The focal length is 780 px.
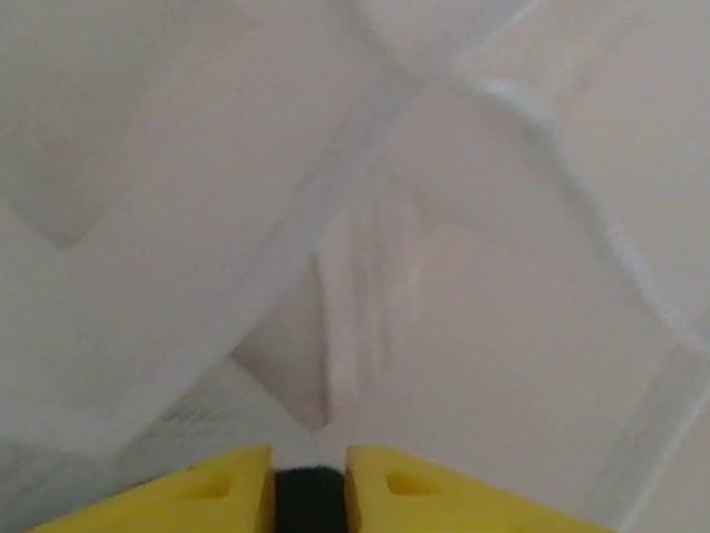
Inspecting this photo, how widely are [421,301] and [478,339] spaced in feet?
0.078

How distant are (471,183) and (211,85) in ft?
0.244

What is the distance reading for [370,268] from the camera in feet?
0.662

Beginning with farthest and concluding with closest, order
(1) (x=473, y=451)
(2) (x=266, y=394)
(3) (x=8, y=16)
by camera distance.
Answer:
(1) (x=473, y=451) → (2) (x=266, y=394) → (3) (x=8, y=16)

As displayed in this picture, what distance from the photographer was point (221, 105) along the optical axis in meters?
0.170

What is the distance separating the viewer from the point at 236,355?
19.6 centimetres

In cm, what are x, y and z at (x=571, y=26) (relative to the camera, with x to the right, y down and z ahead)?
(5.6, -6.2, 20.0)

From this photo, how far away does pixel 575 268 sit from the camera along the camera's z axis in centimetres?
23.0

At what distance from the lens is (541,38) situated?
19.7 centimetres

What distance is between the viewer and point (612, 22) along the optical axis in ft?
0.670

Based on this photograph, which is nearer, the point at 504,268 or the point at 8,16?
the point at 8,16

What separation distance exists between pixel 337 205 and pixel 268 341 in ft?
0.127

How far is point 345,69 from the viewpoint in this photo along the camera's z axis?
17.9cm

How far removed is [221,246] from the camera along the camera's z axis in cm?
18.2

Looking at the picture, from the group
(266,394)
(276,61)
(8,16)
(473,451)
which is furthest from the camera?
(473,451)

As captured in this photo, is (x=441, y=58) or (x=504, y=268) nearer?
(x=441, y=58)

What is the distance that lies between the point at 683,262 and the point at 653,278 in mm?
12

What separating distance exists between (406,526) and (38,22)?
125 millimetres

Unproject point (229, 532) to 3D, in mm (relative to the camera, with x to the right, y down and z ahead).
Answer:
(-12, 24, 72)

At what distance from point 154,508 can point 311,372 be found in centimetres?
13.0

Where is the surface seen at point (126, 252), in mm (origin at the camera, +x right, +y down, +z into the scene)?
(-52, -3, 173)

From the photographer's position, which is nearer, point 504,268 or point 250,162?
point 250,162

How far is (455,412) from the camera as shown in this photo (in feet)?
0.755
